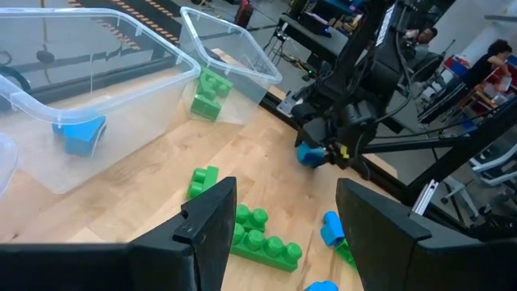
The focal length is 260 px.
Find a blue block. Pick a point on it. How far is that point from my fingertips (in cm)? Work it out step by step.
Where the fingertips would meet: pixel (284, 194), depth ≈ 11.0 cm
Blue block: pixel (333, 234), depth ≈ 47.8 cm
Ahead = object depth − fingertip depth = 47.8 − 11.0 = 36.8 cm
Right of the fingertips ≈ 12.3 cm
Down from the fingertips ≈ 13.9 cm
Total distance = √(ahead² + right² + down²) = √(36.8² + 12.3² + 13.9²) = 41.2 cm
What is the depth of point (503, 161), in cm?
289.0
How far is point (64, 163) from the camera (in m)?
0.307
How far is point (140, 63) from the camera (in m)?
0.463
